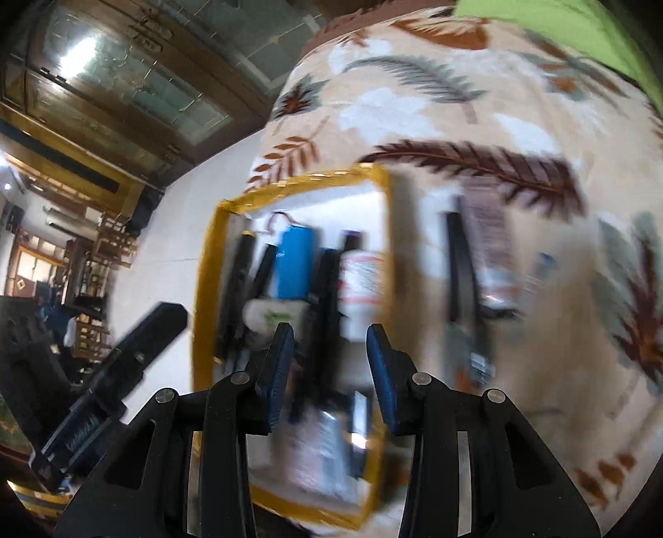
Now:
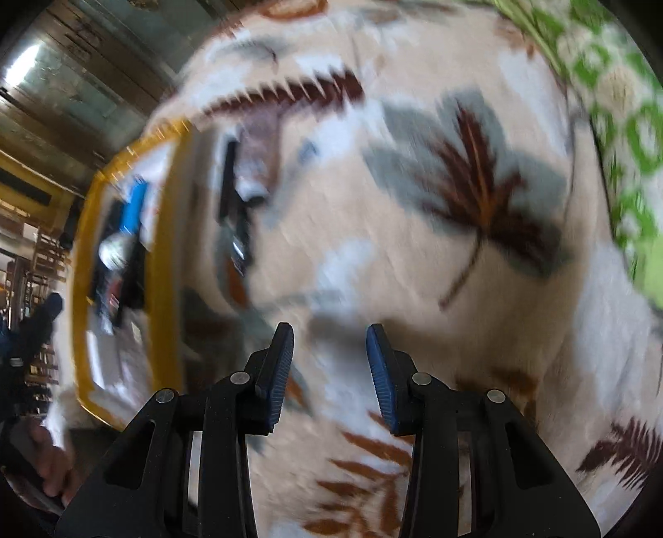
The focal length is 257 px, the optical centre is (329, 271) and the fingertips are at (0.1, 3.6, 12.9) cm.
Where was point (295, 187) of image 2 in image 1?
[539, 304]
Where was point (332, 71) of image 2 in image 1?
[547, 153]
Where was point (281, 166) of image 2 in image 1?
[521, 272]
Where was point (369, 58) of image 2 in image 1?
[577, 147]
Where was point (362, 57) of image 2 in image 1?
[566, 141]
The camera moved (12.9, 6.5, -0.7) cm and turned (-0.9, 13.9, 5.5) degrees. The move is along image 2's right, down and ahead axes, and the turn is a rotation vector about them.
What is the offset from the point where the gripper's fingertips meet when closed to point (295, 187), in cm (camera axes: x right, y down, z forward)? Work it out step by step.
Same point in image 1: (539, 304)
Lens distortion: too large to triangulate
Depth by eye ≈ 16.7 cm
Right of the camera ≈ -2.3 cm
Down from the camera ≈ -5.7 cm
From the fingertips = (right, down, depth) − fingertips = (-2.3, -5.7, 16.7) − (0.1, 3.6, 12.9) = (-2.4, -9.3, 3.8) cm
Between the fingers? no
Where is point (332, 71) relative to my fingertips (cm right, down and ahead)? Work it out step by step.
Same point in image 1: (547, 153)
Lens distortion: too large to triangulate
Depth by eye ≈ 17.9 cm
Right of the camera ≈ 0.3 cm
Down from the camera ≈ -17.9 cm
From the fingertips = (right, down, depth) − fingertips = (0.3, -17.9, 17.9) − (0.1, 3.6, 12.9) = (0.2, -21.5, 5.0) cm
Between the fingers? no
